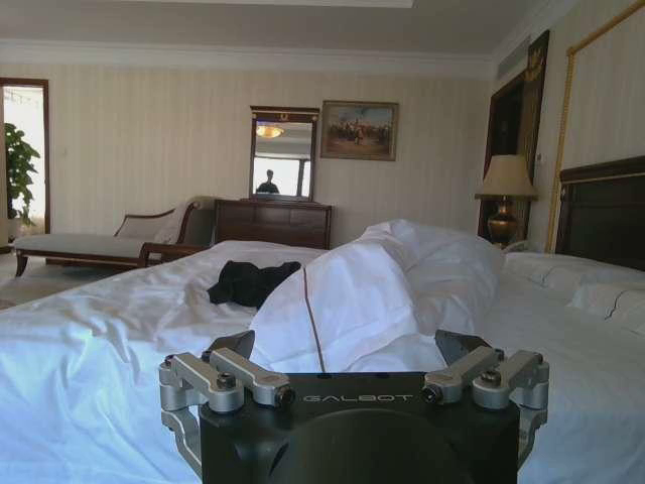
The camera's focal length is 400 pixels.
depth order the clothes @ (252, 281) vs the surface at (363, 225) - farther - The surface at (363, 225)
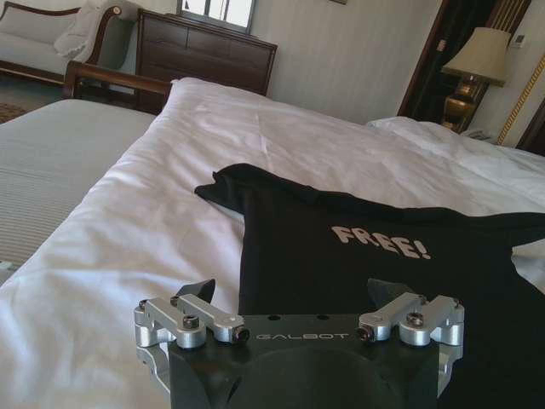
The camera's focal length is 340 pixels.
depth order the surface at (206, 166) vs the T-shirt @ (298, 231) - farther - The surface at (206, 166)
